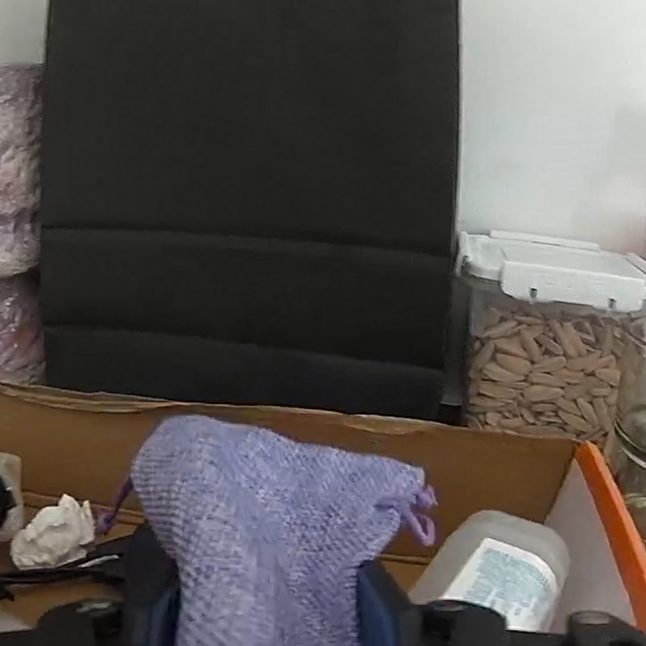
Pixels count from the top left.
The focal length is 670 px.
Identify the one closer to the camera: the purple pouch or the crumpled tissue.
the purple pouch
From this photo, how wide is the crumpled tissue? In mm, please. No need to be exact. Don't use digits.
twenty-eight millimetres
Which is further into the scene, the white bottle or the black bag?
the black bag
